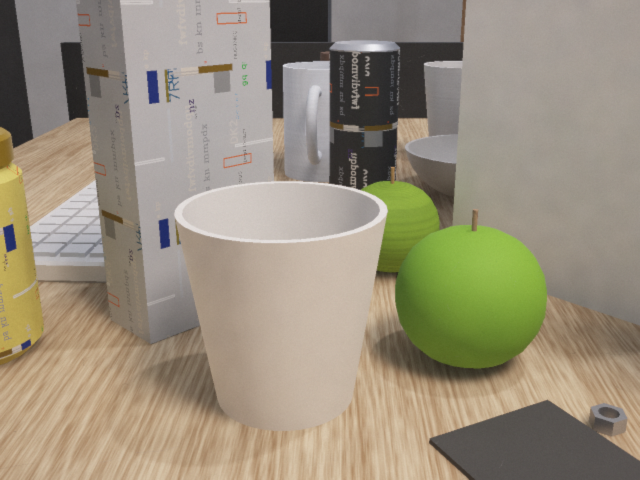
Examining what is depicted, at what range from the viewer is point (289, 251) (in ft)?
0.841

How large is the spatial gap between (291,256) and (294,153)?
431 mm

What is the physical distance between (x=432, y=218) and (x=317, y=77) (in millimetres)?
255

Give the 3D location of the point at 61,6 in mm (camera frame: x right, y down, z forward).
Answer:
(-1239, -1119, 3437)

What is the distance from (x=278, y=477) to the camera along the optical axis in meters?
0.267

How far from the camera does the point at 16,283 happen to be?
1.116ft

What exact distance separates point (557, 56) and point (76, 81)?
30.95 inches

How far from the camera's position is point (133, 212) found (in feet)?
1.138

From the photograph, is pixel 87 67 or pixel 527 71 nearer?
pixel 87 67

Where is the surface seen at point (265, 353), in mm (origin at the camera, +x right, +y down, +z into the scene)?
(-21, 44, 277)

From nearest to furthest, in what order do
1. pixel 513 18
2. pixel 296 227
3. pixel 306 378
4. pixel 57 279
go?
pixel 306 378, pixel 296 227, pixel 513 18, pixel 57 279

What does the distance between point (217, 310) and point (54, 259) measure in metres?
0.209

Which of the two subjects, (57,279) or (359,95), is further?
(359,95)

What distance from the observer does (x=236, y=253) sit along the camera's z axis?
0.259 m

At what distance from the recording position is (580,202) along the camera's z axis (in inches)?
15.63

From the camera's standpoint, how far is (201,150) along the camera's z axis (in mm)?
361

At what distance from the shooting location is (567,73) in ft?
1.266
